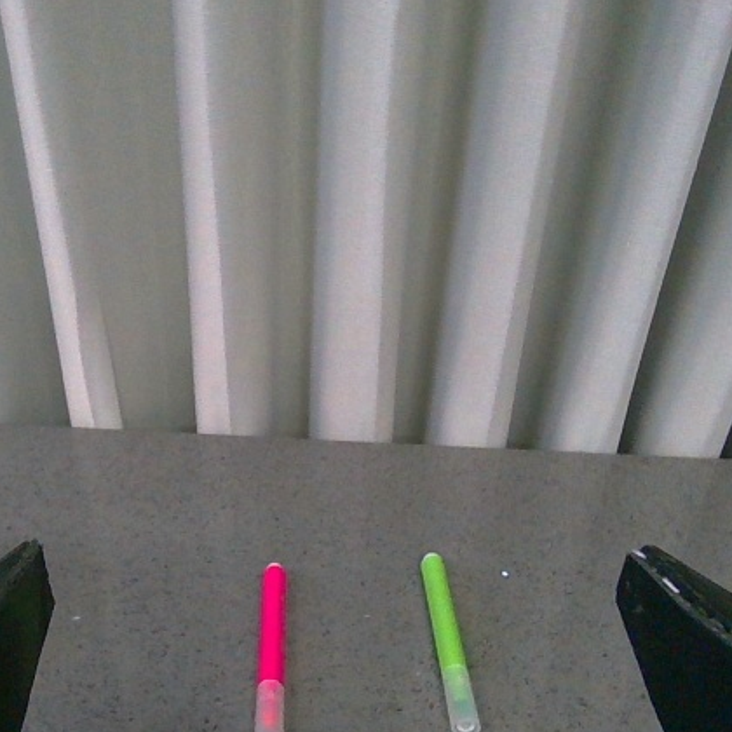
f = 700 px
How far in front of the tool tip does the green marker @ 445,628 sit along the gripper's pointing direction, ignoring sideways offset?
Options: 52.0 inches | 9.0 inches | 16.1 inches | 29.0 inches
9.0 inches
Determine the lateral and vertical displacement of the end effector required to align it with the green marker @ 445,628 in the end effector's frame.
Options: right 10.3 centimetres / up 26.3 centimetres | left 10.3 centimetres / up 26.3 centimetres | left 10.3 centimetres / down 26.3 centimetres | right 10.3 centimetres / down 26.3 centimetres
right 10.3 centimetres / down 26.3 centimetres
